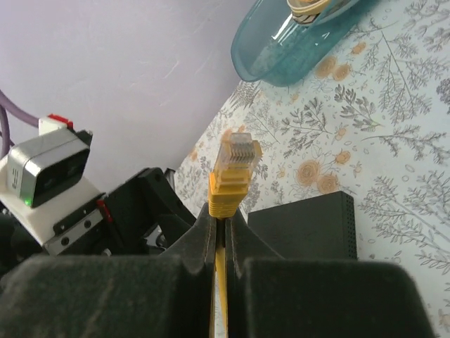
width of the yellow plug near (x=240, y=155): 13 millimeters
